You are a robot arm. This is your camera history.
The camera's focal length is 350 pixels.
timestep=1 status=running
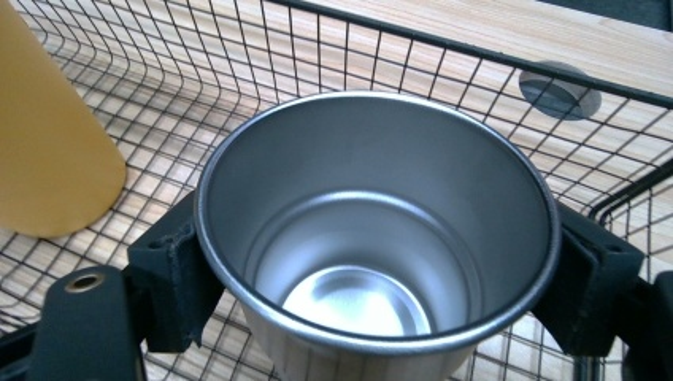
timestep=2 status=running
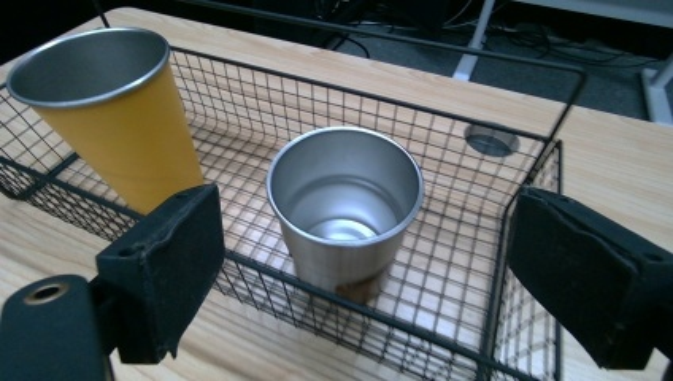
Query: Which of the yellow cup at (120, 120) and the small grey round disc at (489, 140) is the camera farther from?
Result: The small grey round disc
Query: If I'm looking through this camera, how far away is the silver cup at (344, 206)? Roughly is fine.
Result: 23 cm
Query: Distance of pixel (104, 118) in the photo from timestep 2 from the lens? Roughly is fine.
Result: 18 cm
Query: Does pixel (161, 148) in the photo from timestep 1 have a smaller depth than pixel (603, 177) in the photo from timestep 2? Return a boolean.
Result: True
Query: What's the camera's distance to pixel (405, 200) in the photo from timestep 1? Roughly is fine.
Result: 11 cm
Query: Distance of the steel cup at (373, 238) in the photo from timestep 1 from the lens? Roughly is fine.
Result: 12 cm
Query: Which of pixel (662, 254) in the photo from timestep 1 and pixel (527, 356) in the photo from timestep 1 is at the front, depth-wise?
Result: Pixel (527, 356) in the photo from timestep 1
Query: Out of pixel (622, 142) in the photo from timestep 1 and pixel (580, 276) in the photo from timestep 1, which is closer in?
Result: Pixel (580, 276) in the photo from timestep 1
